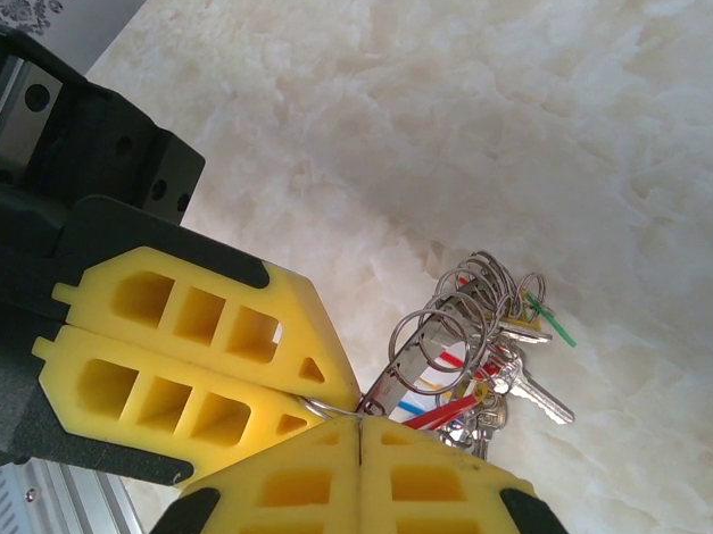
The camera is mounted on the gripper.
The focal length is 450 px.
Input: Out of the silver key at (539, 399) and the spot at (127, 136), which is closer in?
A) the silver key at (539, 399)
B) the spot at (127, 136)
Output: B) the spot at (127, 136)
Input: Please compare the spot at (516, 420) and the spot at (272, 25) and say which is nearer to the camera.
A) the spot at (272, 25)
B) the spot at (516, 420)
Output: B) the spot at (516, 420)
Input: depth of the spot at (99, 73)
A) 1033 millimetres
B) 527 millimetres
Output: B) 527 millimetres
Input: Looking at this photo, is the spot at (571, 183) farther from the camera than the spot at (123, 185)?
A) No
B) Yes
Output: B) Yes
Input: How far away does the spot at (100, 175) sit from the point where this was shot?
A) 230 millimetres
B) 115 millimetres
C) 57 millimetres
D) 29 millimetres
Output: B) 115 millimetres
